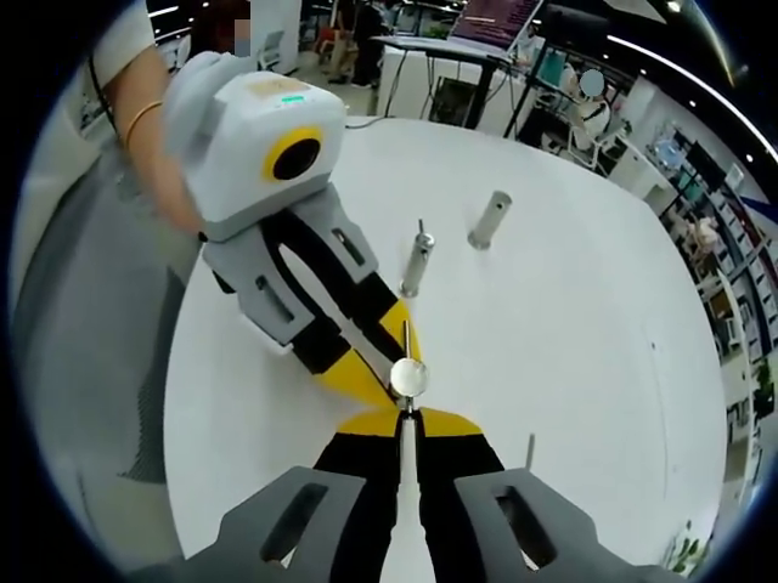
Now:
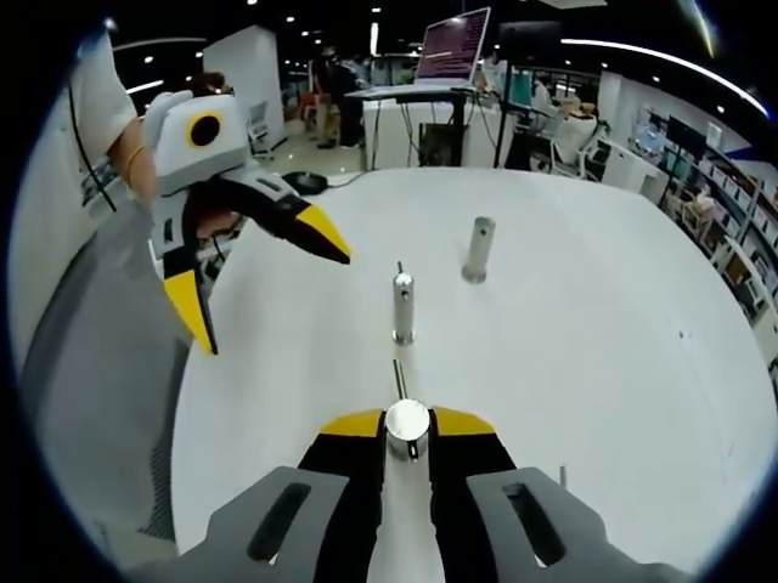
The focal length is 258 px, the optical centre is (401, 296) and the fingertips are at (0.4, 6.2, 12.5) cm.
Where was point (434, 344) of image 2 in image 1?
[435, 301]
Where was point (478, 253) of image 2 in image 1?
[488, 223]
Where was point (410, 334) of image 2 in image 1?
[416, 288]
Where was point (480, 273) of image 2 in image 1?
[485, 241]
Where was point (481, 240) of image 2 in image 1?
[495, 212]
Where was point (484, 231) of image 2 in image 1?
[500, 205]
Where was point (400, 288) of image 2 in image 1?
[421, 246]
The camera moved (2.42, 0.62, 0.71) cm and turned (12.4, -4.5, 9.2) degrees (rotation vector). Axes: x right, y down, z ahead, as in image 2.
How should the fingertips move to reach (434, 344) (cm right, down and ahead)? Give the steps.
Same point in image 1: (435, 301)
Lens distortion: small
With the camera's turn undone = (435, 301) rotated by (-12.4, 4.5, -9.2) degrees = (462, 351)
Shift in x = 462 − 434 = 28 px
Pixels from centre = 462 − 401 = 61 px
Depth = (focal length × move right − pixels from centre × move ahead) ÷ shift = (258 × 2.42 − 61 × 0.71) ÷ 28 = (624.36 − 43.31) ÷ 28 = 581.05 ÷ 28 = 20.8 cm
Right of the camera = (x − centre x) × depth ÷ focal length = (434 − 401) × 20.8 ÷ 258 = 2.7 cm
Down from the camera = (y − centre y) × depth ÷ focal length = (344 − 296) × 20.8 ÷ 258 = 3.9 cm
Offset = (right, down, depth) − fingertips = (2.7, 3.9, 20.8) − (0.4, 6.2, 12.5) = (2.3, -2.3, 8.3) cm
Between the fingers? no
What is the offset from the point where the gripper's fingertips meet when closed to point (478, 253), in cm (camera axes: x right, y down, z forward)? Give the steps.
Same point in image 1: (488, 223)
Lens distortion: too large to triangulate
Depth by eye ≈ 22.9 cm
Right of the camera ≈ 7.1 cm
Down from the camera ≈ -4.0 cm
Offset = (right, down, depth) − fingertips = (7.1, -4.0, 22.9) − (0.4, 6.2, 12.5) = (6.7, -10.2, 10.4) cm
Between the fingers? no
